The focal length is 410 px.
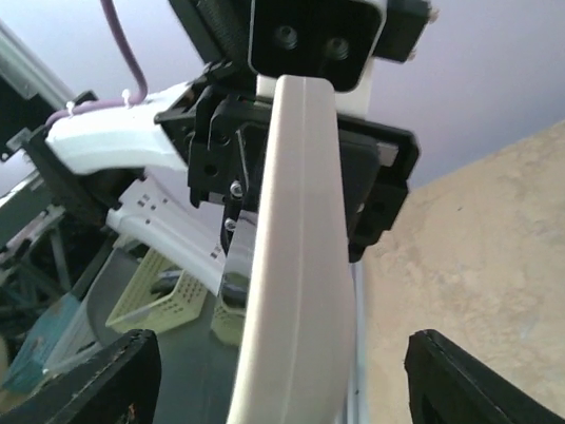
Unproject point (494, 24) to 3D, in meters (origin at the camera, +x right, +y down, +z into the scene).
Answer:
(0.306, -0.270, 0.588)

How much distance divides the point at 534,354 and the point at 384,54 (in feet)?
1.268

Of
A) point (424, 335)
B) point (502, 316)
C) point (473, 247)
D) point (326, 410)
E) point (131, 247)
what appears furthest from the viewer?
point (131, 247)

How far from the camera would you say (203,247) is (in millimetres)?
492

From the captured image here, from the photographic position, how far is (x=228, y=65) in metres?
0.250

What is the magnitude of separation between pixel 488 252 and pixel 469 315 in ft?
0.312

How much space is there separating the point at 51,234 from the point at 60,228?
11.2 cm

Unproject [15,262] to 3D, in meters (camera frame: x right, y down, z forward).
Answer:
(-2.025, 0.379, 3.092)

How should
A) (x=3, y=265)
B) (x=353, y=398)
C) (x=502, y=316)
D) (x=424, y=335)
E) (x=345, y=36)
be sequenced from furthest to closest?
(x=3, y=265)
(x=353, y=398)
(x=502, y=316)
(x=345, y=36)
(x=424, y=335)

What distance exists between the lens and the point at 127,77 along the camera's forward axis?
2.394ft

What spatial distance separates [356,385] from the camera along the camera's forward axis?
19.98 inches

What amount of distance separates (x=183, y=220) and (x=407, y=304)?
1.012ft

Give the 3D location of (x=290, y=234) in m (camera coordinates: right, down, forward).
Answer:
(0.001, 0.003, 0.056)

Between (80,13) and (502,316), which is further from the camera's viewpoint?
(80,13)

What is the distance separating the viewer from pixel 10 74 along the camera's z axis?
31.27 inches

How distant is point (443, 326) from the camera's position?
489mm

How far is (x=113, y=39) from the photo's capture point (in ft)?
2.265

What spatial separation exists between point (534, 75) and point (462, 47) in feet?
0.398

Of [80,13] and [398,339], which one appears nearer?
[398,339]

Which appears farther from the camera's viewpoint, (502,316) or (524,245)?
(524,245)

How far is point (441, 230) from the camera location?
605 millimetres

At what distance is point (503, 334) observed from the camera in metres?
0.437

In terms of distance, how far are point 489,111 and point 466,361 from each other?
2.268 ft
